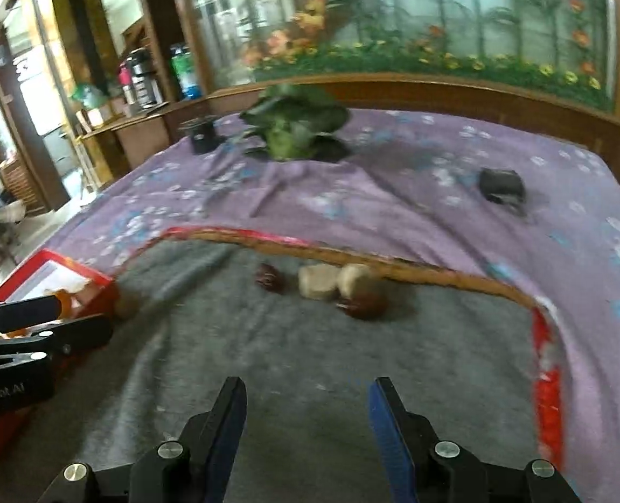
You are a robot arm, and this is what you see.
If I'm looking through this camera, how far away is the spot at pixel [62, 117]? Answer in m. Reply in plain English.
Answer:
That's 1.681 m.
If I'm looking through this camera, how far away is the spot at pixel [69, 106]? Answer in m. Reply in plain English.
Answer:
That's 1.628 m.
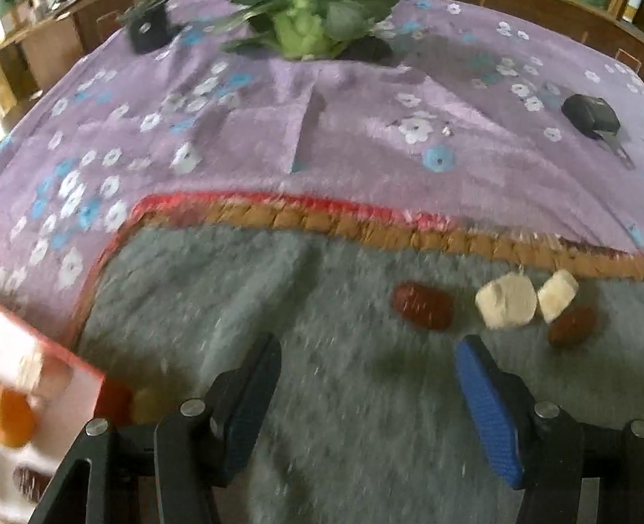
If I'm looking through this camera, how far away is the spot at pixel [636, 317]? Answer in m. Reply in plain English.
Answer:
That's 0.139 m.
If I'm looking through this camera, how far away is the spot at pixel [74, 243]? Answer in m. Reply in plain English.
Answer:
That's 0.192 m.
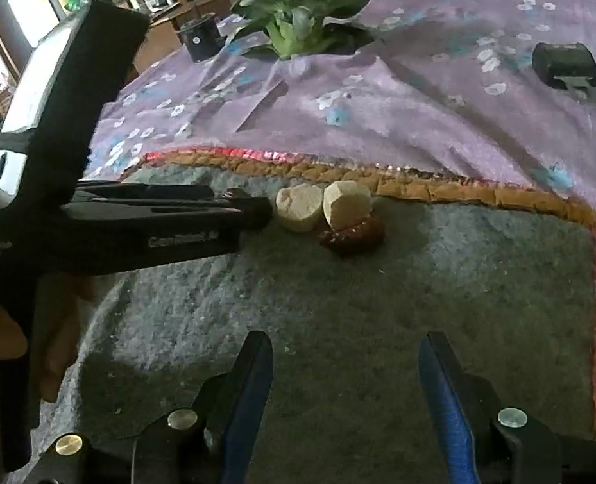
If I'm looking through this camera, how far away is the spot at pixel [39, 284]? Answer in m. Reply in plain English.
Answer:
That's 0.114 m.
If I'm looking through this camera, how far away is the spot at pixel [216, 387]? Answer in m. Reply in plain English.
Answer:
That's 0.090 m.
